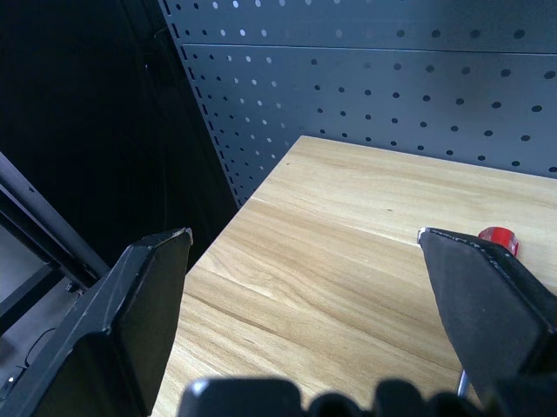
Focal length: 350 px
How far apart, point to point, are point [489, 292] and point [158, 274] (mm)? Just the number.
72
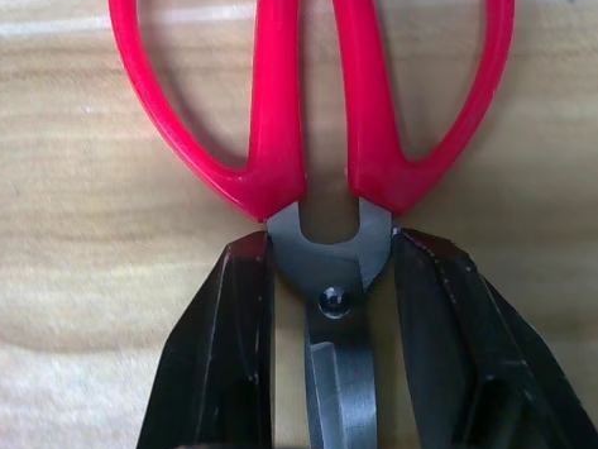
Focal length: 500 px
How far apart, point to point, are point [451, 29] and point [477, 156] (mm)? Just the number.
29
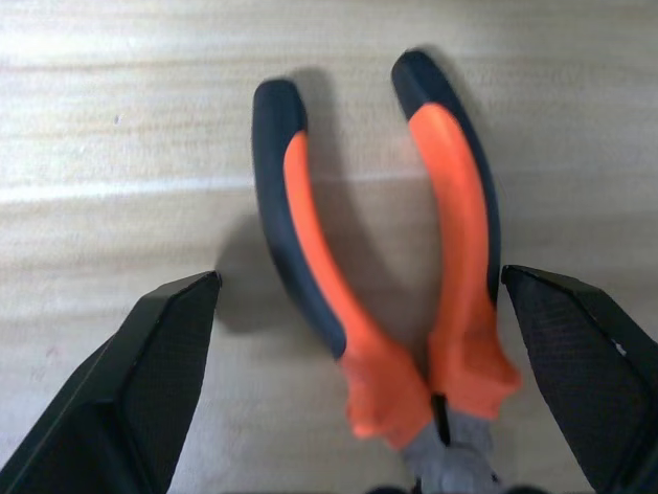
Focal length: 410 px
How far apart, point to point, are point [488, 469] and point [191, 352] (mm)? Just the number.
69
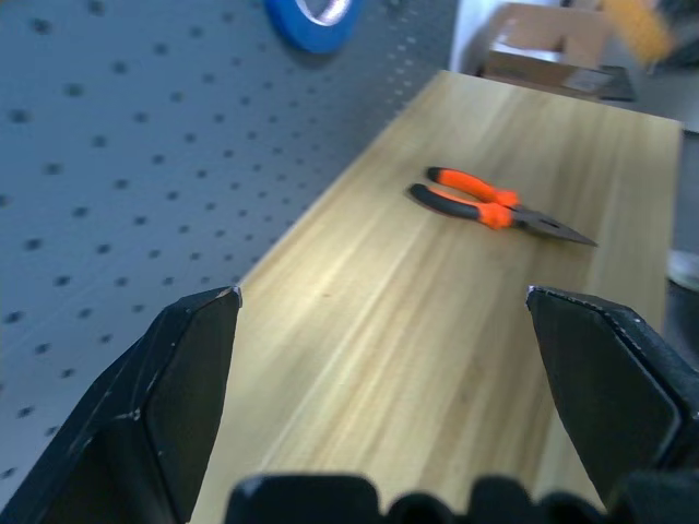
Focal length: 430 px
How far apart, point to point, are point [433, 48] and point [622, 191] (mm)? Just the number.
265
